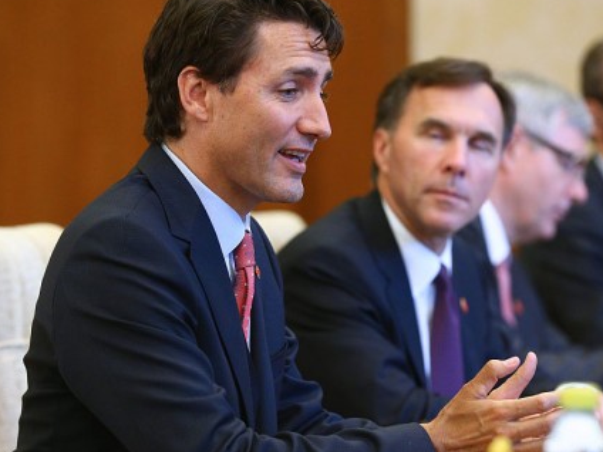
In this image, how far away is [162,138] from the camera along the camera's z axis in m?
4.68

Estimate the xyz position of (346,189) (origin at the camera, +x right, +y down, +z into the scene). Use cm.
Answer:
(14, -12, 912)

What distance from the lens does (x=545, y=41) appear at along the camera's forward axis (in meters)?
10.2

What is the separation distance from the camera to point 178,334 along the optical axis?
4013mm

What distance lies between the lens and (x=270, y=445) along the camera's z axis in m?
3.94

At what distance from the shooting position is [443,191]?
6.49 m

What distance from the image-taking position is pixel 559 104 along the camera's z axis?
8816 mm

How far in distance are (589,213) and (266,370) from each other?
17.0ft

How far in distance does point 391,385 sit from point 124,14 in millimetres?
3024

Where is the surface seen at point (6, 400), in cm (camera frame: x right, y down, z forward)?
(-54, 32, 521)

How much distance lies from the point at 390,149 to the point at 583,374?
1.14 meters

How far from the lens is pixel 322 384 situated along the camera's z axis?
19.5ft

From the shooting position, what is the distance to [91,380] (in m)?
3.94

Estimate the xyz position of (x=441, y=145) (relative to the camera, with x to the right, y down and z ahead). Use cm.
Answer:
(33, -19, 673)

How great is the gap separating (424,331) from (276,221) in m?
0.75

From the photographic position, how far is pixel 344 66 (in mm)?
9072

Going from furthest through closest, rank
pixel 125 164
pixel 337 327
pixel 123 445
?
pixel 125 164 > pixel 337 327 > pixel 123 445

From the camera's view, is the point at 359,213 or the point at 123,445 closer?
the point at 123,445

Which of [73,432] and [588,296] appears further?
[588,296]

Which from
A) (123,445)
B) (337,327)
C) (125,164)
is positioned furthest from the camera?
(125,164)

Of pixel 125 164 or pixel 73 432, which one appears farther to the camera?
pixel 125 164

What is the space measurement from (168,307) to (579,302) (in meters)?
5.41

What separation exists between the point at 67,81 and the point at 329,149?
0.98 meters
